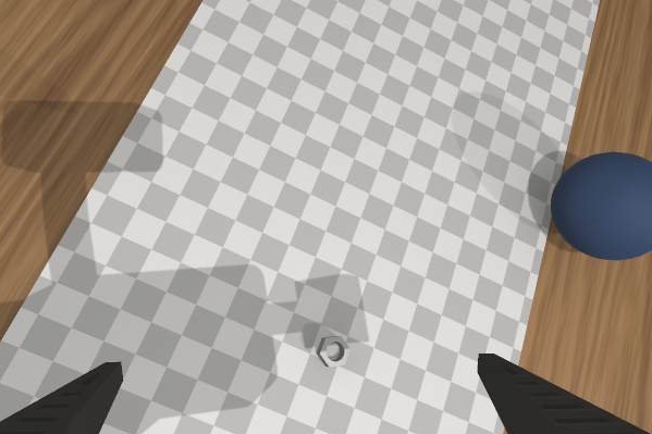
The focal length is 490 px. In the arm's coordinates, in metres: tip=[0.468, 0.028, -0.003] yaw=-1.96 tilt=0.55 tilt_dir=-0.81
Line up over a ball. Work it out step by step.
Ball: at (605, 206)
Going straight down, the gripper lands at: (251, 354)
Error right in the image ~ 0.163 m
Error up in the image ~ 0.064 m
Image right, in the arm's axes = (cos(yaw), sin(yaw)) = (cos(-1.96), sin(-1.96)) = (-0.379, -0.925)
Image up, in the arm's axes = (-sin(yaw), cos(yaw)) = (0.925, -0.379)
Move = error right * image right + error up * image up = 0.163 * (-0.379, -0.925) + 0.064 * (0.925, -0.379) = (-0.003, -0.175) m
Target = tip + move = (0.468, 0.028) + (-0.003, -0.175) = (0.465, -0.147) m
Distance to move = sqrt((-0.003)**2 + (-0.175)**2) = 0.175 m
Lined up already (within 0.02 m)? 0.175 >= 0.02, so no
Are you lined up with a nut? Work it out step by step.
Nut: at (342, 355)
Going straight down, the gripper lands at: (251, 354)
Error right in the image ~ 0.041 m
Error up in the image ~ -0.002 m
Image right, in the arm's axes = (cos(yaw), sin(yaw)) = (cos(-1.96), sin(-1.96)) = (-0.379, -0.925)
Image up, in the arm's axes = (-sin(yaw), cos(yaw)) = (0.925, -0.379)
Move = error right * image right + error up * image up = 0.041 * (-0.379, -0.925) + (-0.002) * (0.925, -0.379) = (-0.017, -0.037) m
Target = tip + move = (0.468, 0.028) + (-0.017, -0.037) = (0.451, -0.009) m
Distance to move = sqrt((-0.017)**2 + (-0.037)**2) = 0.041 m
Lined up (within 0.02 m)? 0.041 >= 0.02, so no
